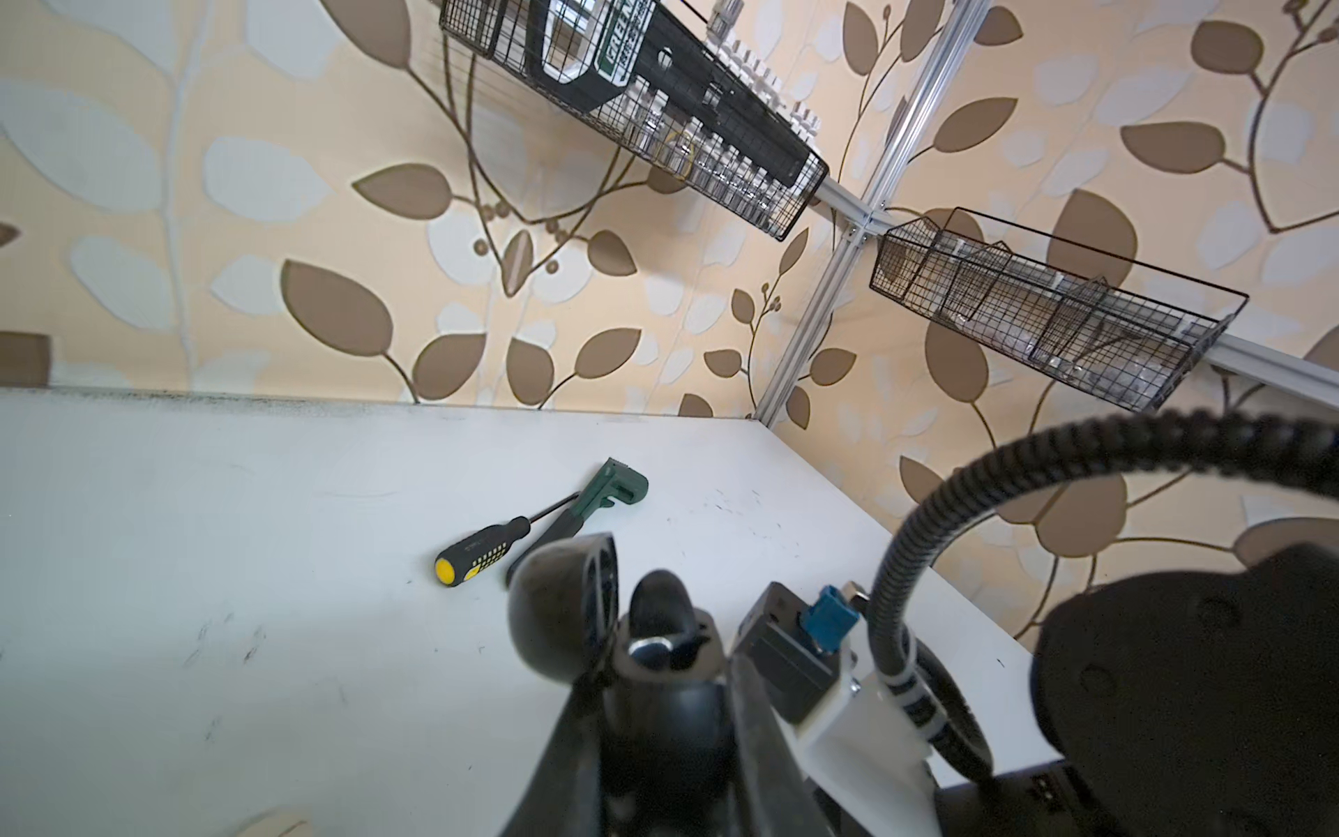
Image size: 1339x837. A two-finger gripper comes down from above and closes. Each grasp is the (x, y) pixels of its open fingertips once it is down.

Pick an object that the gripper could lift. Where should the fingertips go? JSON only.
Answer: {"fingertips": [[453, 534], [510, 587]]}

